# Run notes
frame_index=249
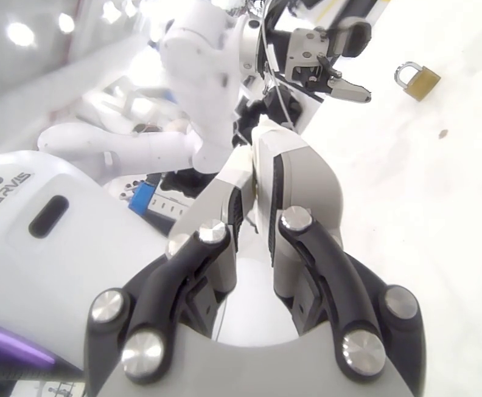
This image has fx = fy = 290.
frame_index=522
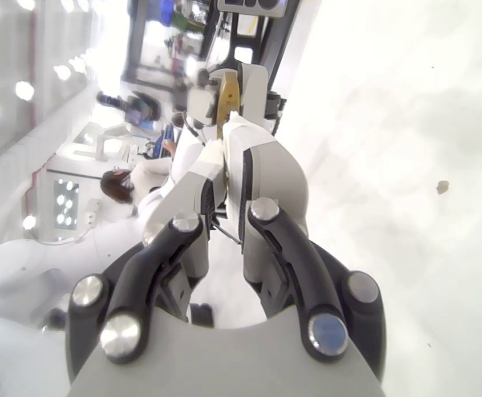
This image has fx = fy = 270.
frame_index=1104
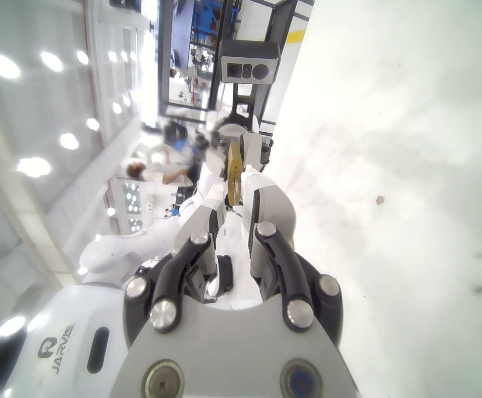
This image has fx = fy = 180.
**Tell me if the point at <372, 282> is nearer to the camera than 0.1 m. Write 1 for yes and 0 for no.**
0

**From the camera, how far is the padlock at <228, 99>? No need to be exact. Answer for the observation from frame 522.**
0.17 m

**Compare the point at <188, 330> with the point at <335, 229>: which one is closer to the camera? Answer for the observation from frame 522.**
the point at <188, 330>

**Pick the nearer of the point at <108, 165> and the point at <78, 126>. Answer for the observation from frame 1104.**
the point at <78, 126>

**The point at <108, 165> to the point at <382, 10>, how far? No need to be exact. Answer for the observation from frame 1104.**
5.83 m

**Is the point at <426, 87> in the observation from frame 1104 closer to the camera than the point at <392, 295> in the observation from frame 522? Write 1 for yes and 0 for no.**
1

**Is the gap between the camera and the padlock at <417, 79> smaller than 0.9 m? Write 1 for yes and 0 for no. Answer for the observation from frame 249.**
1

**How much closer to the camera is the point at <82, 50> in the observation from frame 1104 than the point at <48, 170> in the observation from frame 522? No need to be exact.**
1.40 m

